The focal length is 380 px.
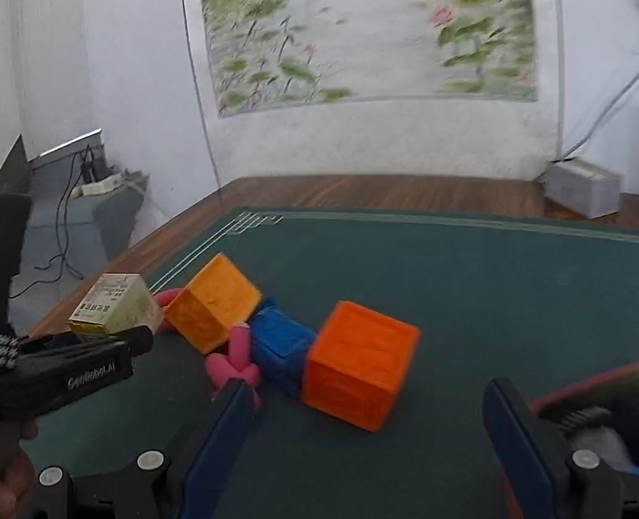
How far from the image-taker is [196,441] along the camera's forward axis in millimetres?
81

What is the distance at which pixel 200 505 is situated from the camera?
0.07 m

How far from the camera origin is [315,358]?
205mm

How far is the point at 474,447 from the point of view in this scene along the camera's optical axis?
7.67 inches

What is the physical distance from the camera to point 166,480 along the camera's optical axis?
0.07 metres

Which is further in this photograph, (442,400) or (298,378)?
(298,378)

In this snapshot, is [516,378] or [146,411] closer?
[516,378]

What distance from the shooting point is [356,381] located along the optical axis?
0.20 meters

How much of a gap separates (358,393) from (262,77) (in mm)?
691

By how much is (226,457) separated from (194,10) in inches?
34.55

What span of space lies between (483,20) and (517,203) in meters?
0.32

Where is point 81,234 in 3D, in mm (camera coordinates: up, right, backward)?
(79, -667, -903)

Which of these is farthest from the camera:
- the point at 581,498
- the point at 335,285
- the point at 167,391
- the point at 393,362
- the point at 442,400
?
the point at 335,285

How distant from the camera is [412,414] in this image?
22.8cm

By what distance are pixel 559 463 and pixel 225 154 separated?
2.844 ft

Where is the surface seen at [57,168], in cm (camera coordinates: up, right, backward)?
(38.6, -109.8, -126.2)

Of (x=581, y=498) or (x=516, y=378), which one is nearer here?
(x=581, y=498)

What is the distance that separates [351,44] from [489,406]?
0.68m

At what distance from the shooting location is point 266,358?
0.27 metres

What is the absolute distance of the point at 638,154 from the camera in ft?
1.55

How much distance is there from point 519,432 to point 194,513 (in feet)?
0.25

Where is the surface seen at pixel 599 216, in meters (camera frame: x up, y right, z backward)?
(0.070, 0.403, -0.437)

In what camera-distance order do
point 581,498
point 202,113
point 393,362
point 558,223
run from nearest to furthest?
point 581,498 → point 393,362 → point 558,223 → point 202,113
